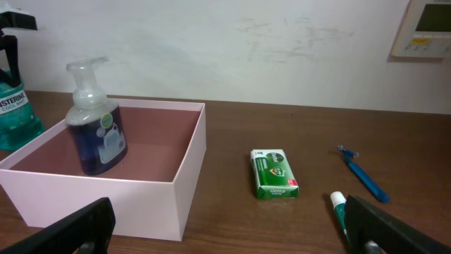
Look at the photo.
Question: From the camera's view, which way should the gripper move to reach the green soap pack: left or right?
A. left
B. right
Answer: B

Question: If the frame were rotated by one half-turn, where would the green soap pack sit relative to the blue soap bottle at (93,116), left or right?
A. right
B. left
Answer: B

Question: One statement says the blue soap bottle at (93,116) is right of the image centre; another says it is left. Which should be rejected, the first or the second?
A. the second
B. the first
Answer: B

